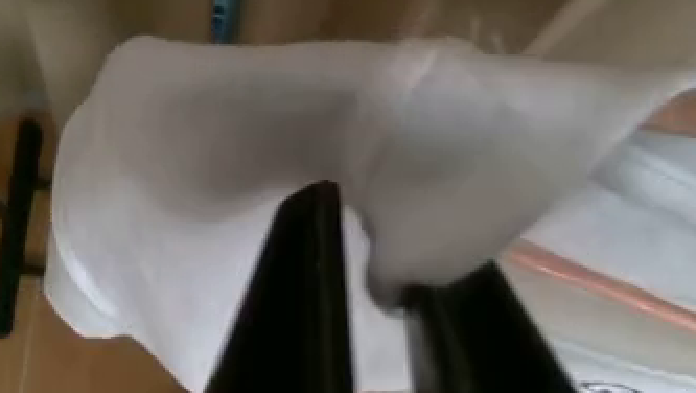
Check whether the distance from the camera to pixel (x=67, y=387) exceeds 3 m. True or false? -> false
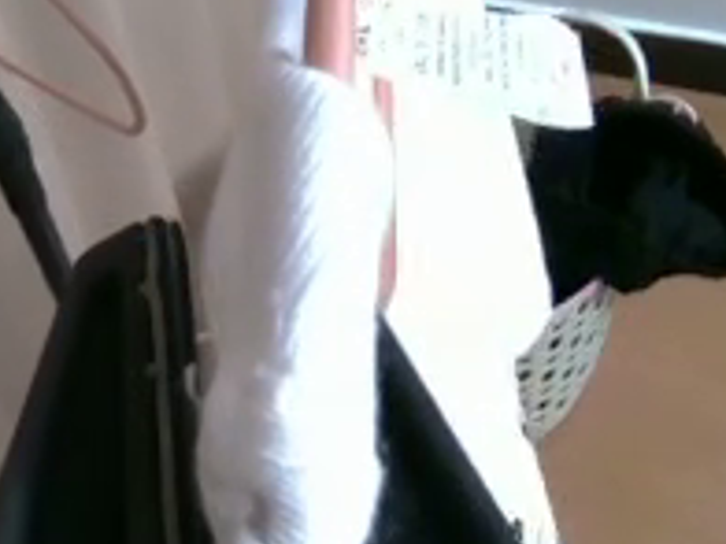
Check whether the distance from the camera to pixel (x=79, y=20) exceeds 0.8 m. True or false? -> true
